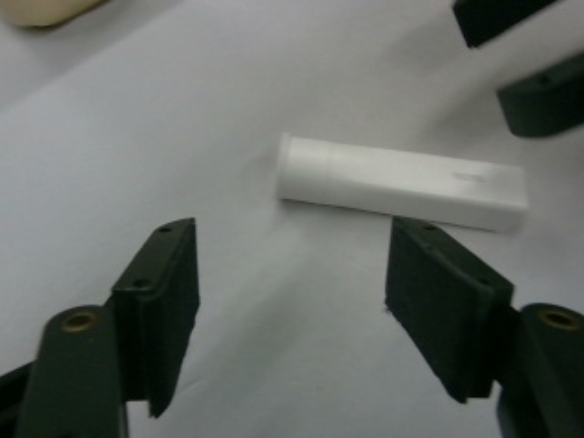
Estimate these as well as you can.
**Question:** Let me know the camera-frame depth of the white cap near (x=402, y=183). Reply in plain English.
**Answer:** It's roughly 14.4 cm from the lens.

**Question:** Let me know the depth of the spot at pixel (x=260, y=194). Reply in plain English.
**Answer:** It's roughly 16.4 cm from the lens.

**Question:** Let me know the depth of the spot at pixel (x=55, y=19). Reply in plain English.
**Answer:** It's roughly 20.0 cm from the lens.

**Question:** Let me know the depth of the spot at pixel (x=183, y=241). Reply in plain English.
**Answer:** It's roughly 8.7 cm from the lens.

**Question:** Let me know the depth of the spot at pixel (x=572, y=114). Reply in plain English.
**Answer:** It's roughly 11.8 cm from the lens.

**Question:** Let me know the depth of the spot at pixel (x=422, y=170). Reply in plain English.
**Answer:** It's roughly 14.9 cm from the lens.

